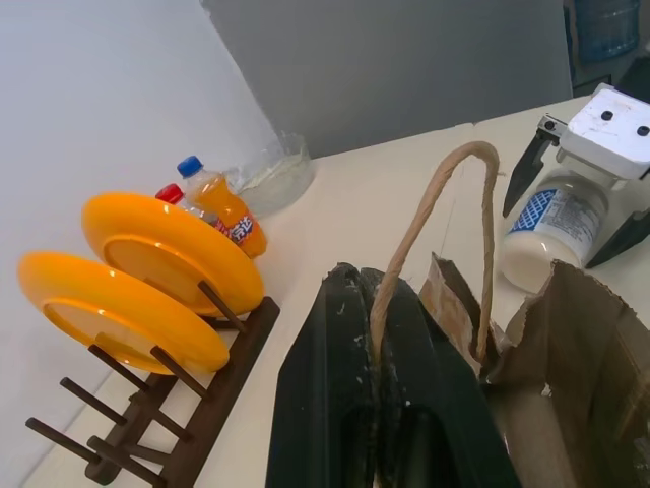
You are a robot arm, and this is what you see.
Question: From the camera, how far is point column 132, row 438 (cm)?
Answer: ~39.1 cm

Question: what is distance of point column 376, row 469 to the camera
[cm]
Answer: ~6.3 cm

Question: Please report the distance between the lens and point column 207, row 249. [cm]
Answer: ~33.6 cm

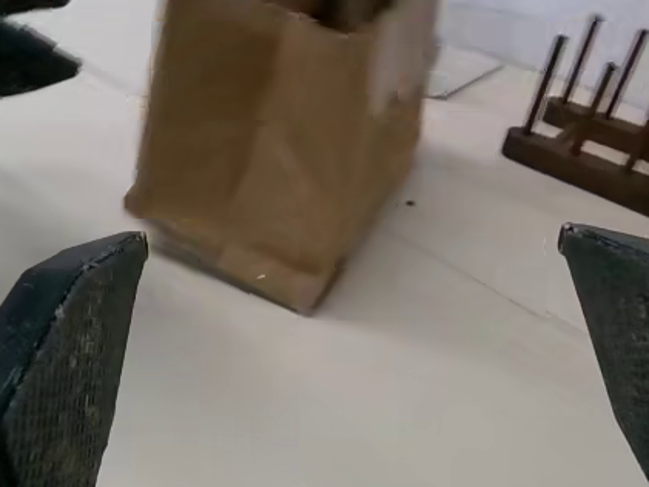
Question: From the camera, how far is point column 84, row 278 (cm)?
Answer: ~7.6 cm

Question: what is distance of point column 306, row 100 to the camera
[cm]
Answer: ~25.1 cm

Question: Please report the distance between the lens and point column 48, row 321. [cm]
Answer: ~6.7 cm

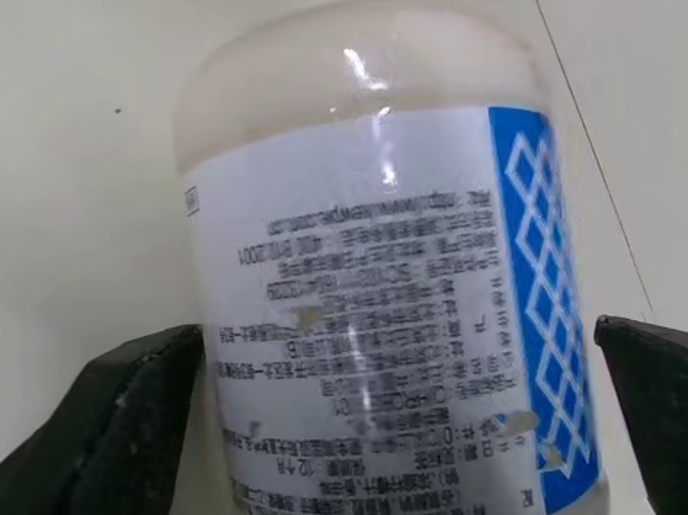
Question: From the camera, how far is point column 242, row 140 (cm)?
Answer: ~7.3 cm

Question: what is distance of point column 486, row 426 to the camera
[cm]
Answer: ~7.0 cm

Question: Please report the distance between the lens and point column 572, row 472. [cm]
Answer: ~7.8 cm

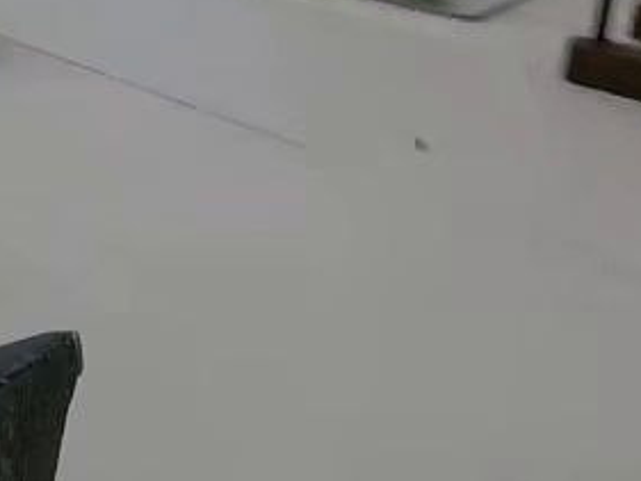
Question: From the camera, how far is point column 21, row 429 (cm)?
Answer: ~8.4 cm

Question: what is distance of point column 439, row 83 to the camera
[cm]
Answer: ~44.5 cm

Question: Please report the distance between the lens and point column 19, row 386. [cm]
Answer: ~8.4 cm

